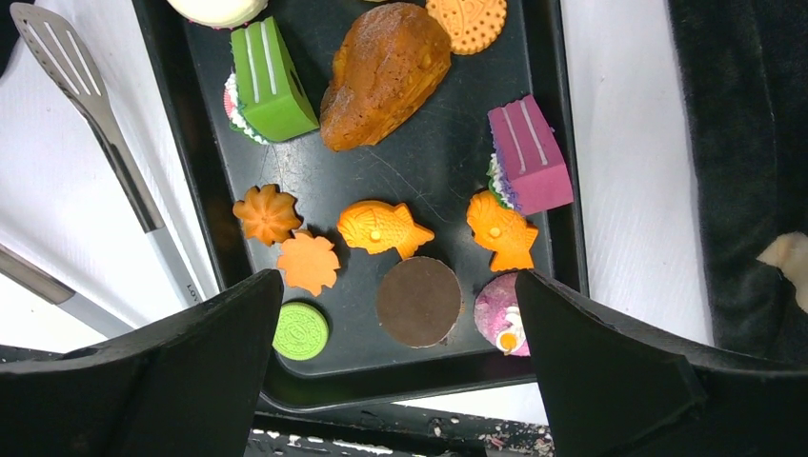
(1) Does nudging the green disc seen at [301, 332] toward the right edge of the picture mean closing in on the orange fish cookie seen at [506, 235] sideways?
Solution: yes
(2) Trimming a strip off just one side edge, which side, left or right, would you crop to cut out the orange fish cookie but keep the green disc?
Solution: right
